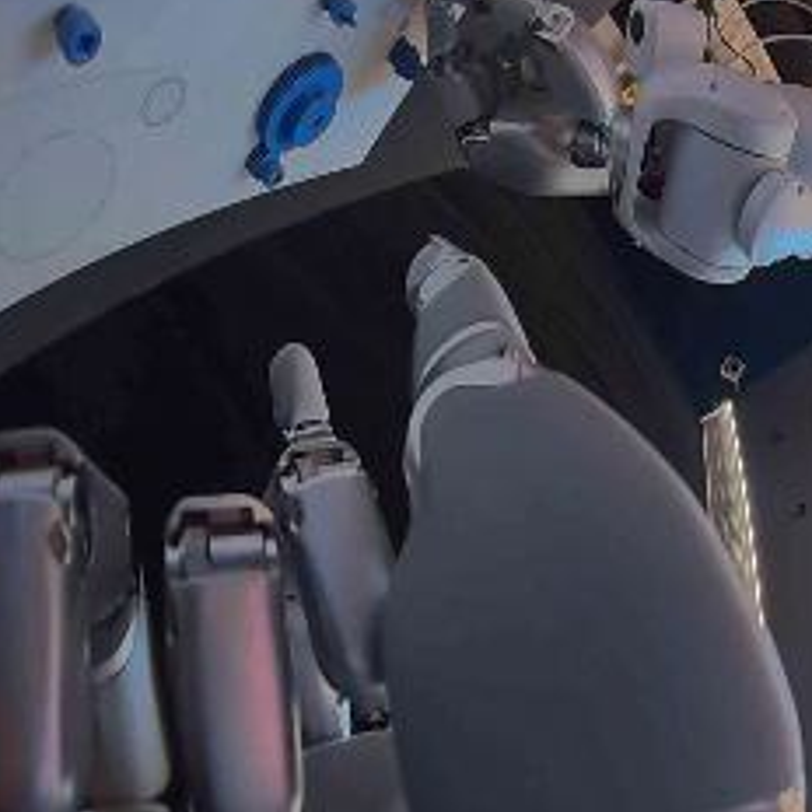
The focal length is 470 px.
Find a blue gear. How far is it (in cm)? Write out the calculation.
Pixel: (299, 110)
Edge pixels: (247, 166), (336, 63)
Apparent size = √((336 − 247)² + (166 − 63)²) = 136 px
Physical size ≈ 7.6 cm
Distance = focal length × physical size / apparent size = 470 × 7.6 / 136 = 26.3 cm
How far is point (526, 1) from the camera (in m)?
0.210
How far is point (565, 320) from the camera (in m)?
1.816
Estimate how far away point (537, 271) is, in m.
1.771
